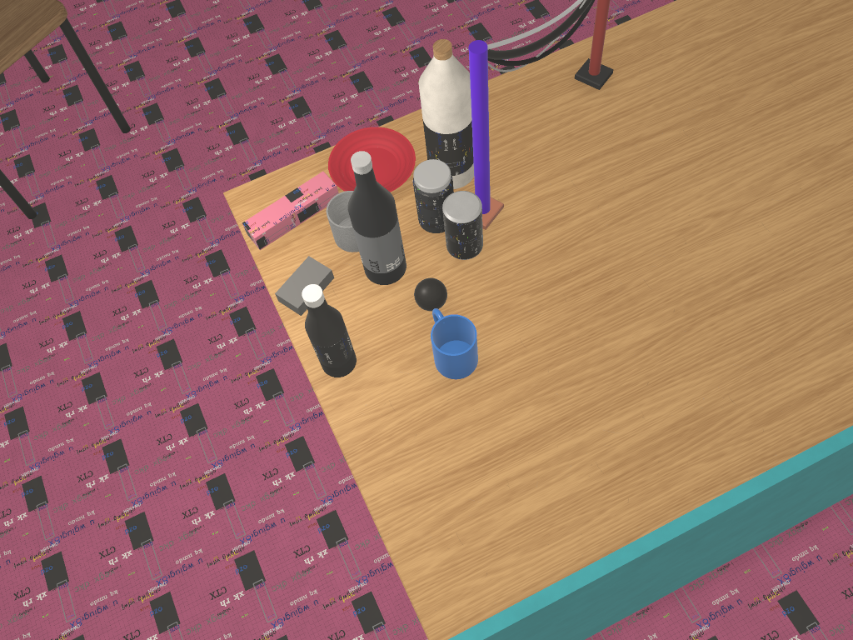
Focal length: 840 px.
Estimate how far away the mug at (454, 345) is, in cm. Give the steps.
True size ≈ 10.5 cm
Endpoints: (454, 314), (454, 378)
Size in the image = 378 − 314 = 64 px
Depth = focal length × true size ÷ size in the image = 840 × 10.5 ÷ 64 = 137.8 cm
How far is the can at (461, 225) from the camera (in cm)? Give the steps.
True size ≈ 6.3 cm
Endpoints: (444, 226), (481, 224)
Size in the image = √((481 − 444)² + (226 − 224)²) = 37 px
Depth = focal length × true size ÷ size in the image = 840 × 6.3 ÷ 37 = 143.0 cm
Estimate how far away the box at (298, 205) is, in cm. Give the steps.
True size ≈ 18.3 cm
Endpoints: (250, 237), (334, 183)
Size in the image = √((334 − 250)² + (237 − 183)²) = 100 px
Depth = focal length × true size ÷ size in the image = 840 × 18.3 ÷ 100 = 153.7 cm
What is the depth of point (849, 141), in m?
1.55
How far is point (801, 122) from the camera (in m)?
1.58
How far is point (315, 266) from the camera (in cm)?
148.1
